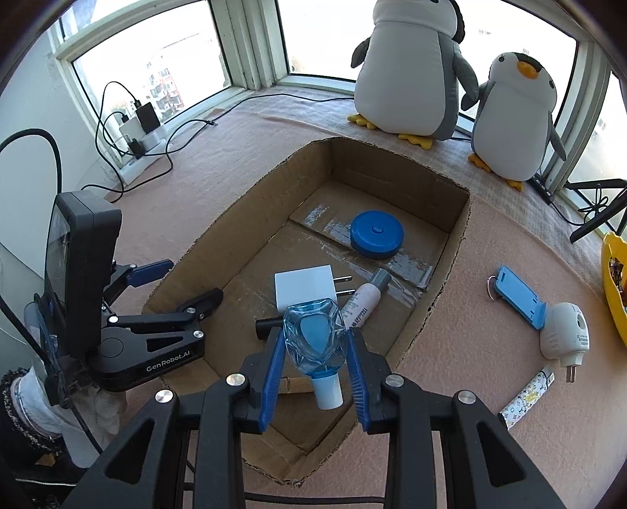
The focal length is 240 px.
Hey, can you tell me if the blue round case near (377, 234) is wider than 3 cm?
yes
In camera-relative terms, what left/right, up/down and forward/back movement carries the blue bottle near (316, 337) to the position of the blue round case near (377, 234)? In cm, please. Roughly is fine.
6 cm to the right, then 6 cm up, then 10 cm forward
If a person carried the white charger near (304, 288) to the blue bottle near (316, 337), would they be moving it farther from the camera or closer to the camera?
closer
